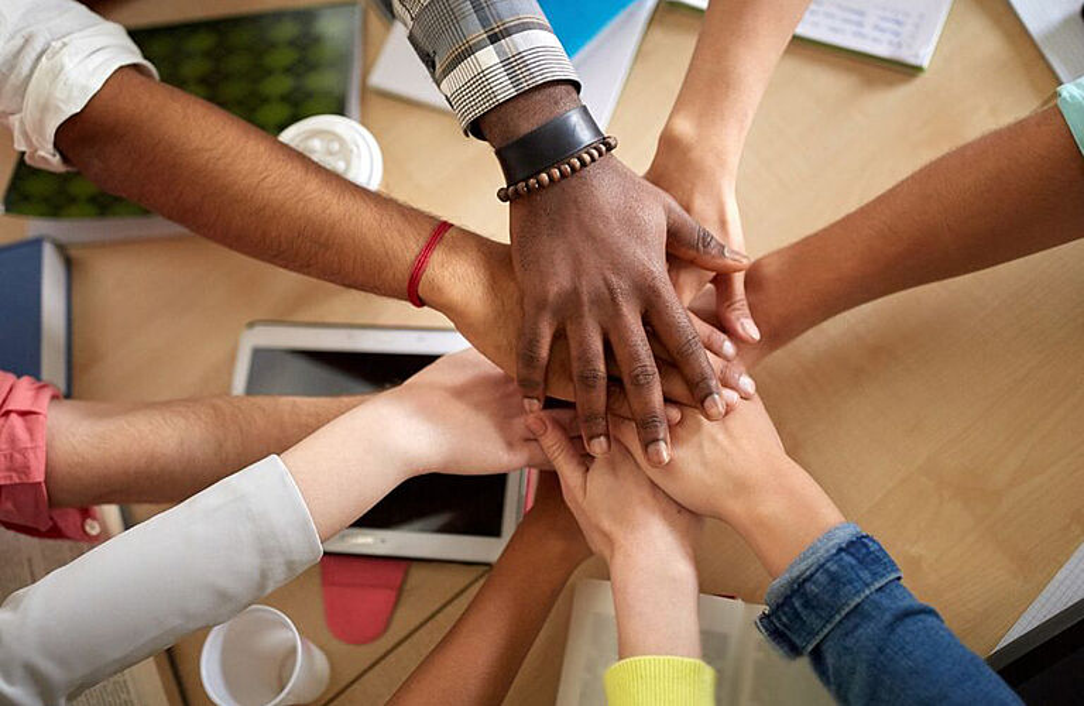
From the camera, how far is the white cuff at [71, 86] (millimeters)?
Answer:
767mm.
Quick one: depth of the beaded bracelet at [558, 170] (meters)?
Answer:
0.735m.
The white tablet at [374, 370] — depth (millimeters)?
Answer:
852mm.
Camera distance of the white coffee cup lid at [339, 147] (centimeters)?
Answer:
86.1cm.
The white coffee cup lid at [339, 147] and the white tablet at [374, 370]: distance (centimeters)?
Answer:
16.9cm.
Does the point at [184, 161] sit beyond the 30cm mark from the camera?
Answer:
Yes.
